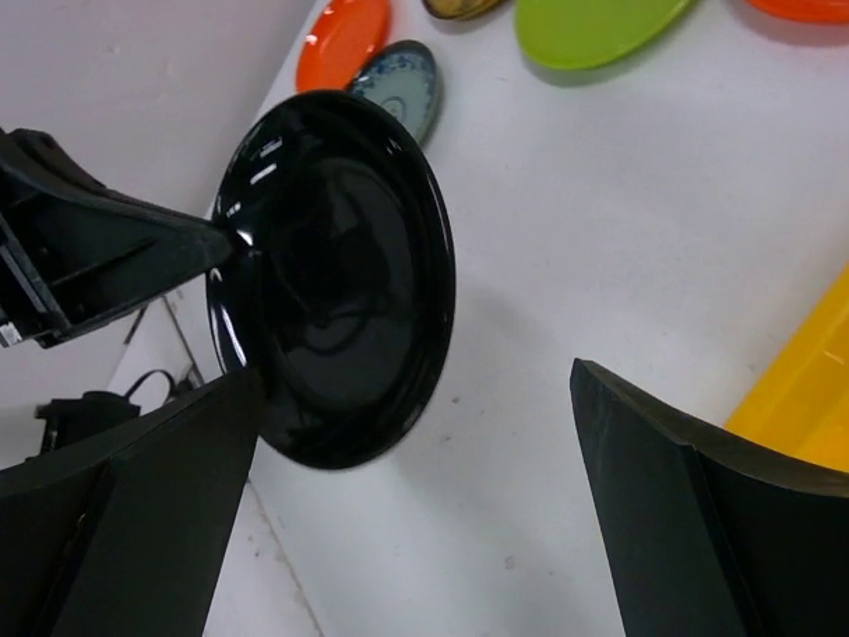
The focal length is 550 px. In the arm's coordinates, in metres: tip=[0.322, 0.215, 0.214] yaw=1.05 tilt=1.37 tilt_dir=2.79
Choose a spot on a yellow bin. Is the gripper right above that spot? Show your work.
Yellow bin: at (810, 409)
Spot straight below the gripper: (663, 460)
Gap right in the picture ≈ 0.071 m
Gap up in the picture ≈ 0.009 m
Picture right, in the arm's axes = (cos(yaw), sin(yaw)) = (cos(1.05), sin(1.05)) = (0.498, 0.867)
Picture up, in the arm's axes = (-sin(yaw), cos(yaw)) = (-0.867, 0.498)
Move = gap right × picture right + gap up × picture up = 0.071 × (0.498, 0.867) + 0.009 × (-0.867, 0.498) = (0.028, 0.066) m
Target = tip + move = (0.322, 0.215) + (0.028, 0.066) = (0.350, 0.281) m
Length of the move = √(0.028² + 0.066²) = 0.072 m
Lined up (within 0.02 m)? 0.072 ≥ 0.02, so no
